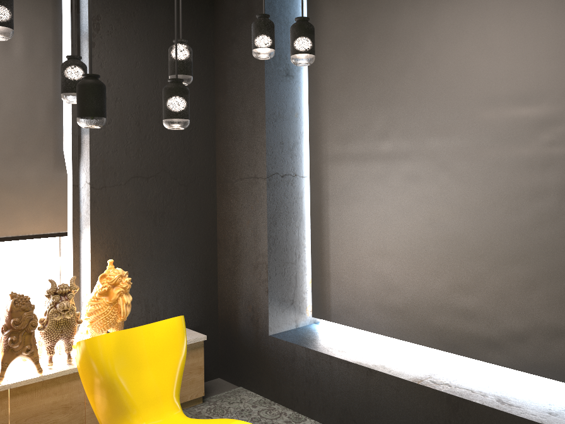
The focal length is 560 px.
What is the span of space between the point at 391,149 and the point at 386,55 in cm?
67

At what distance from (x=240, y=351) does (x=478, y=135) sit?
8.45 ft

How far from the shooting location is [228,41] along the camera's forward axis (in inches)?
180

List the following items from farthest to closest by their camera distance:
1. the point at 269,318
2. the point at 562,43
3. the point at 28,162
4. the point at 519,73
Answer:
the point at 269,318
the point at 28,162
the point at 519,73
the point at 562,43

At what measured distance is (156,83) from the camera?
4.40 metres

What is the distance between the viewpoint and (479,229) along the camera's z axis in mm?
3444

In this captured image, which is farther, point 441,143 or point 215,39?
point 215,39

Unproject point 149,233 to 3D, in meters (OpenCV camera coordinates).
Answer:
(-1.04, 0.17, 4.44)

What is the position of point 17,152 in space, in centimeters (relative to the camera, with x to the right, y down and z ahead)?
(-188, -42, 397)

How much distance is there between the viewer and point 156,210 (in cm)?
446

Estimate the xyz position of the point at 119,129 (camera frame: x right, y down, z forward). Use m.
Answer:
(-1.24, -0.63, 4.22)

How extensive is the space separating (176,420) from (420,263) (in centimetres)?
181

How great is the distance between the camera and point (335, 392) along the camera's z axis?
3878mm

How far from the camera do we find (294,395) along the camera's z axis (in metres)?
4.20

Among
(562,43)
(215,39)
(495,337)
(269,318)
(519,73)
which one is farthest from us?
(215,39)

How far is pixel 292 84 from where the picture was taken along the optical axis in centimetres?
444

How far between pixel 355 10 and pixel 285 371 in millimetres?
2751

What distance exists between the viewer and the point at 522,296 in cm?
327

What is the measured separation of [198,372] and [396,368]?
1541 millimetres

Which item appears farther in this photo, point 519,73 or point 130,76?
point 130,76

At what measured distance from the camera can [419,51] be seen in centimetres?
368

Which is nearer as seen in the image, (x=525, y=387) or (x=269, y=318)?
(x=525, y=387)

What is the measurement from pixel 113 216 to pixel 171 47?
1.82 metres
